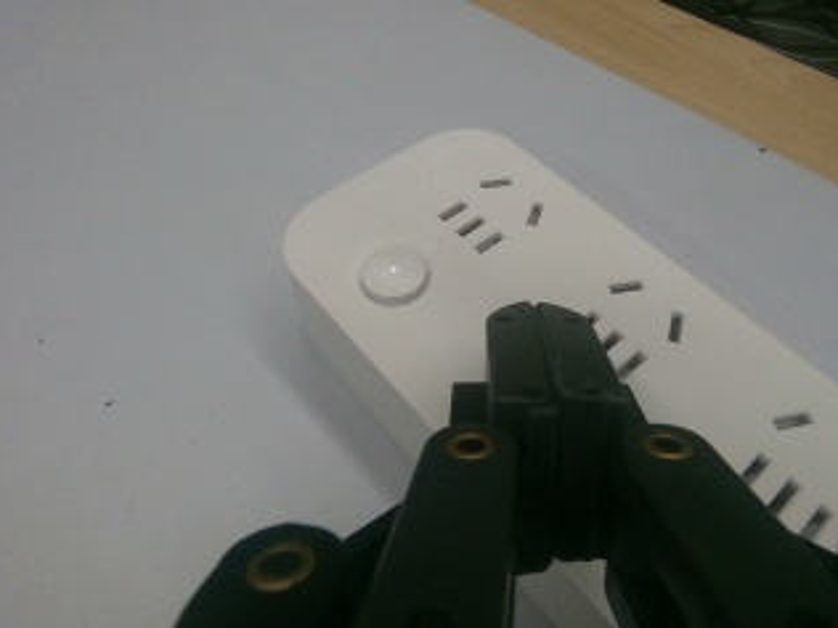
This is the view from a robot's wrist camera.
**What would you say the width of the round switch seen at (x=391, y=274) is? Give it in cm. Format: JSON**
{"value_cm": 1.5}

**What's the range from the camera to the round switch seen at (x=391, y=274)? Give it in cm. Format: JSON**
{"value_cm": 12.7}

